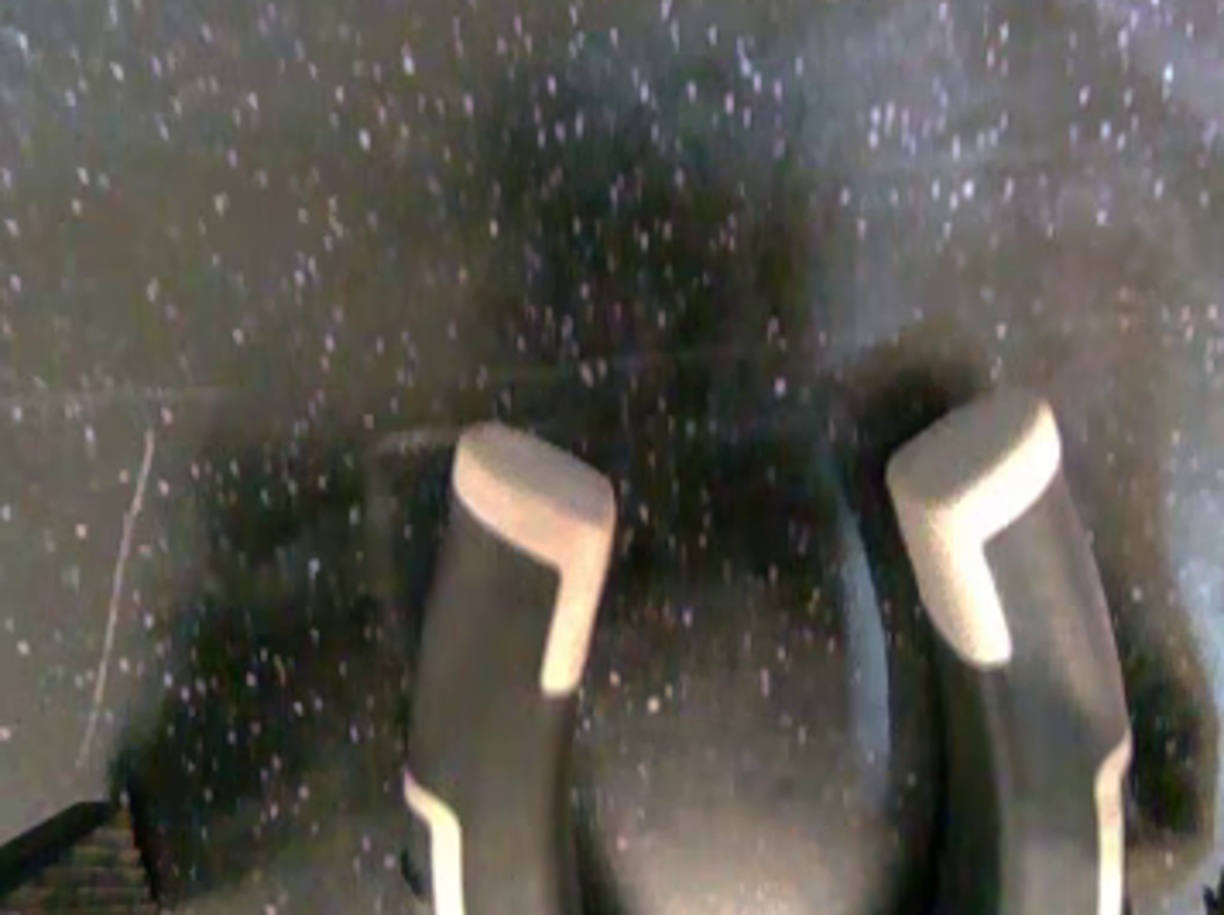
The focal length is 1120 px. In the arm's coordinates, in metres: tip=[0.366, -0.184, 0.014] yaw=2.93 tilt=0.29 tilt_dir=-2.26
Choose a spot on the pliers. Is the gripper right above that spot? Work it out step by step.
Pliers: at (495, 683)
Where the gripper would land: (657, 867)
Offset right in the image ≈ -0.013 m
Offset up in the image ≈ 0.023 m
Image right, in the arm's axes = (cos(yaw), sin(yaw)) = (cos(2.93), sin(2.93)) = (-0.978, 0.210)
Image up, in the arm's axes = (-sin(yaw), cos(yaw)) = (-0.210, -0.978)
Move = offset right × image right + offset up × image up = -0.013 × (-0.978, 0.210) + 0.023 × (-0.210, -0.978) = (0.008, -0.025) m
Target = tip + move = (0.366, -0.184) + (0.008, -0.025) = (0.374, -0.209) m
Distance to move = √(0.008² + (-0.025)²) = 0.026 m
Lined up (within 0.02 m)? 0.026 ≥ 0.02, so no
